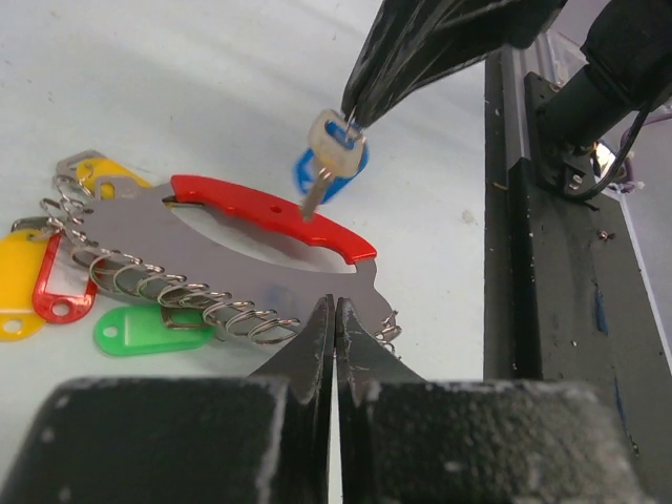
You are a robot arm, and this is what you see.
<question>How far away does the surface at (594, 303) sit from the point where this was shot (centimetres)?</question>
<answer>Approximately 31.1 centimetres.</answer>
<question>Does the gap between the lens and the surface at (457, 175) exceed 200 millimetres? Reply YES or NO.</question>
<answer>YES</answer>
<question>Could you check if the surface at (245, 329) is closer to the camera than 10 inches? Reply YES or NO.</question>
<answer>YES</answer>
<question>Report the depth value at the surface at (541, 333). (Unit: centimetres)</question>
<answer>The depth is 27.6 centimetres.</answer>
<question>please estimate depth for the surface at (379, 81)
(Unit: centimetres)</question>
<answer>Its depth is about 13.4 centimetres.</answer>
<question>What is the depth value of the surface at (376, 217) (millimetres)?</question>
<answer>Roughly 274 millimetres.</answer>
